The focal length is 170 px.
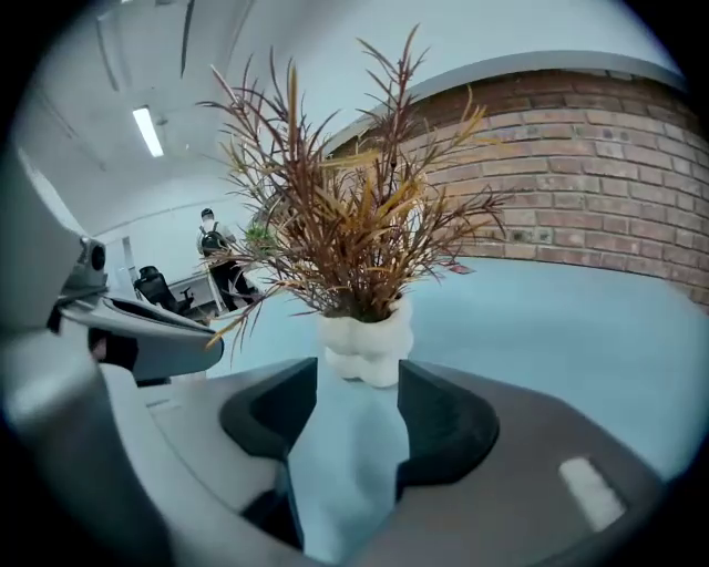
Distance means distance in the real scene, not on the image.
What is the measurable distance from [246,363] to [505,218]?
2.567 feet

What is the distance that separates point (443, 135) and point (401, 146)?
0.636 ft

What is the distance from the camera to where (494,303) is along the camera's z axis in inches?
9.71

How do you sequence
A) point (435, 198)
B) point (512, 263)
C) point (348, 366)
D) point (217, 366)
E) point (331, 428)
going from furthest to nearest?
point (435, 198), point (512, 263), point (217, 366), point (348, 366), point (331, 428)

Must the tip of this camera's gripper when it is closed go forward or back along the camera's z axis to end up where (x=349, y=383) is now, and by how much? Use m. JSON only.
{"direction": "forward", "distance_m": 0.058}

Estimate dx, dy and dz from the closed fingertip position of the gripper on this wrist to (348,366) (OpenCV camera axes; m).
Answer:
(-0.002, 0.034, 0.052)

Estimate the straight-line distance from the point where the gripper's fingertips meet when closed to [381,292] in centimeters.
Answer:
5.3

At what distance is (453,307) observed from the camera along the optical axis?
270 millimetres

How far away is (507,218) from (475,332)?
0.505 m

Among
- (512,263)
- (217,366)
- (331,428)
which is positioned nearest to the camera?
(331,428)

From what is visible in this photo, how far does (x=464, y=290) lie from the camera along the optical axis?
1.050 ft

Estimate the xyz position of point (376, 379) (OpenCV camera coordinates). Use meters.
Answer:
(0.018, 0.096, 0.147)

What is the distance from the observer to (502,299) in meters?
0.253

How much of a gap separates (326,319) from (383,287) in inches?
2.54

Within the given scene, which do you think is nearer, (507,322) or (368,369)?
(368,369)

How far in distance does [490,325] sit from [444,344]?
84 millimetres

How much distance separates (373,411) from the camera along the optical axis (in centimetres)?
12.9

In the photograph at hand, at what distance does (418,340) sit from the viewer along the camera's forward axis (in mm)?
211

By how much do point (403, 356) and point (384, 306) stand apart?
63 mm

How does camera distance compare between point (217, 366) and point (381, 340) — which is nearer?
point (381, 340)

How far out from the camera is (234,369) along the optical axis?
0.649 ft

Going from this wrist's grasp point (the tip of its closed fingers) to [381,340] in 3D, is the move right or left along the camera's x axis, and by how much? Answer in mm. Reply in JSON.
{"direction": "right", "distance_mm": 28}

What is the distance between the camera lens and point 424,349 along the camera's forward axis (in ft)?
0.633

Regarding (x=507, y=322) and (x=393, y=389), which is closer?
(x=393, y=389)

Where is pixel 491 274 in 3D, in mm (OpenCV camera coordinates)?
(357, -16, 376)

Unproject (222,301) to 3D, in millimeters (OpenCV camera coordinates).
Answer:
(-2346, 376, 2436)

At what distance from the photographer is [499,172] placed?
40.1 centimetres
